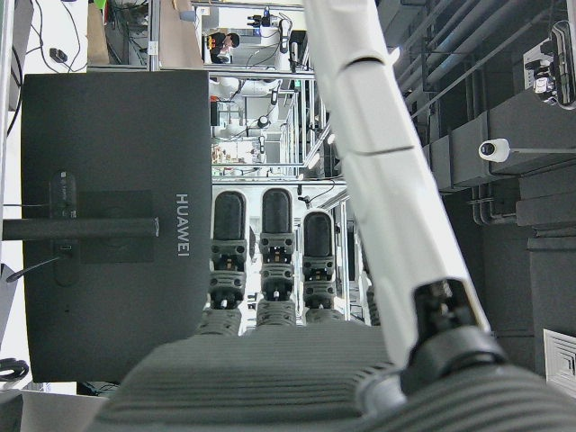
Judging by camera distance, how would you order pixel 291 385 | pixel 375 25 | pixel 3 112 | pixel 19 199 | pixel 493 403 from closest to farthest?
pixel 493 403, pixel 291 385, pixel 375 25, pixel 3 112, pixel 19 199

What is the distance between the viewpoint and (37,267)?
70.0 centimetres

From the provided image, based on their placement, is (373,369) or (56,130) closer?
(373,369)

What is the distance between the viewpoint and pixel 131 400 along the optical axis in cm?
10.2

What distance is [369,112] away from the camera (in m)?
0.11

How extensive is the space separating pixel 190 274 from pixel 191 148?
0.22 metres

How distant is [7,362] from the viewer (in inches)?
27.31

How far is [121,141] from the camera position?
0.71 meters

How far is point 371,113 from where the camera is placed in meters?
0.11

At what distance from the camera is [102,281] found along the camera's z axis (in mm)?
704

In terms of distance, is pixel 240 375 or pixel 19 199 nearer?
pixel 240 375

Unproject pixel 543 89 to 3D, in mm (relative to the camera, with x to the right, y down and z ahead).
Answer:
(384, -195, 629)

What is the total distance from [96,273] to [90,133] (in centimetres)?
23.6

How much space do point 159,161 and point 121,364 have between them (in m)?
0.35

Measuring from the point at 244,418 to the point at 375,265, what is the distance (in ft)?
0.17

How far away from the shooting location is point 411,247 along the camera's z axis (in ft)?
0.31

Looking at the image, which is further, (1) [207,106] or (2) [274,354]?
(1) [207,106]

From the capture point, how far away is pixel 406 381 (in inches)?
3.69

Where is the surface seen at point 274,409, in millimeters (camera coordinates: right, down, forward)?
(-3, 44, 96)

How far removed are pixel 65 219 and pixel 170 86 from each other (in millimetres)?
278

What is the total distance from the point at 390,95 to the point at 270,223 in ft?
0.38

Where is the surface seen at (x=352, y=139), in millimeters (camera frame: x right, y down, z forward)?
(17, -21, 111)

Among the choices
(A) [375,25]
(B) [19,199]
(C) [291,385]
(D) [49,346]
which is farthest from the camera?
(B) [19,199]
